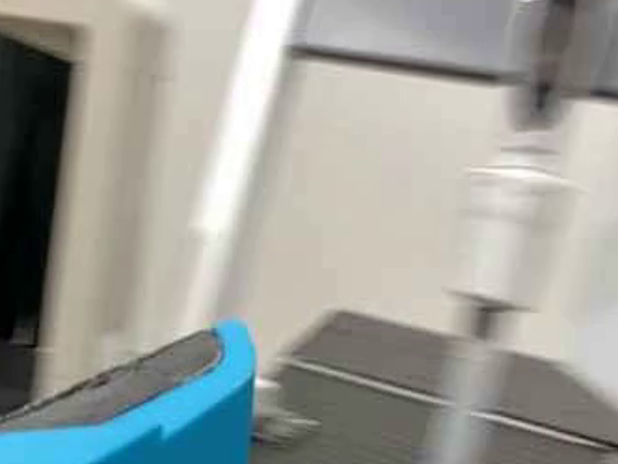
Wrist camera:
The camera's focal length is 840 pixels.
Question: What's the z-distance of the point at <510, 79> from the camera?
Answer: ~37.8 centimetres

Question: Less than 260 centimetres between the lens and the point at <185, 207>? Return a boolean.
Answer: True

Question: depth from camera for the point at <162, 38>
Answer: ~36.4 centimetres

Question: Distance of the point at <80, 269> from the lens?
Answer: ~34.6 centimetres

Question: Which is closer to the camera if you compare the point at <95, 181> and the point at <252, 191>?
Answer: The point at <95, 181>

